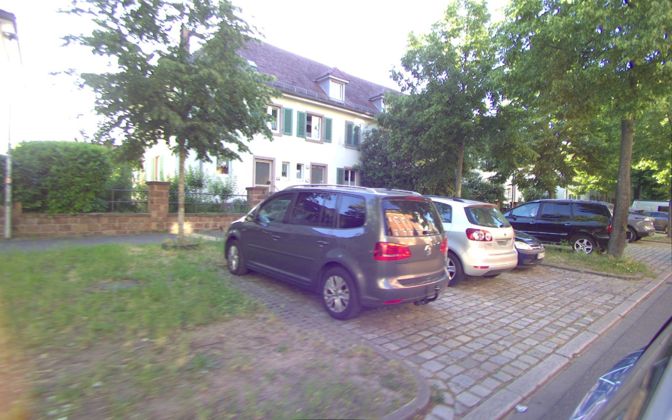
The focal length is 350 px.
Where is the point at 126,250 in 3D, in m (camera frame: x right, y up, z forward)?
(-4.23, -0.88, 7.17)

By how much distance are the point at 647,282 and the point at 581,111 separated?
232 inches

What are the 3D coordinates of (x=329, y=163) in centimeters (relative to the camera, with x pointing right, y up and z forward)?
(-9, 238, 2019)

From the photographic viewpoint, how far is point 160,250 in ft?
24.1

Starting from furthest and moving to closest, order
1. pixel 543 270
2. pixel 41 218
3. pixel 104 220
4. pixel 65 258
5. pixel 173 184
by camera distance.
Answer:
1. pixel 173 184
2. pixel 104 220
3. pixel 41 218
4. pixel 543 270
5. pixel 65 258

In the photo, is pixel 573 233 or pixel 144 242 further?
pixel 573 233

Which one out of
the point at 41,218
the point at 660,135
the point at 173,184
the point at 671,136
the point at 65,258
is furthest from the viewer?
the point at 660,135

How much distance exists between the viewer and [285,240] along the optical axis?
512 cm

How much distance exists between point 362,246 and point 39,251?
251 inches

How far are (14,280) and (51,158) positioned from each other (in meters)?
6.00

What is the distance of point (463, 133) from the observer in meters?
14.4

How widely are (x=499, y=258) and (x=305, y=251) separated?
3510mm

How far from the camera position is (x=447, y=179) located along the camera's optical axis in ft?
61.6

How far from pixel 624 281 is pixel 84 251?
1087 centimetres

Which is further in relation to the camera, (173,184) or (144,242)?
(173,184)

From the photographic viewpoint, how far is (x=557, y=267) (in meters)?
8.69

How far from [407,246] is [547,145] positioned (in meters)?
22.2

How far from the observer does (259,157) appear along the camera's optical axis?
56.8 feet

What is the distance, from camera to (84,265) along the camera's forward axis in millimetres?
5735

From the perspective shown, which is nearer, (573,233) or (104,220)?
(104,220)

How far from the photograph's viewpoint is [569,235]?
36.9 feet

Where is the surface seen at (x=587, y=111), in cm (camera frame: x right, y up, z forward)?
(805, 285, 1091)

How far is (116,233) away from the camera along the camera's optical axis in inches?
391
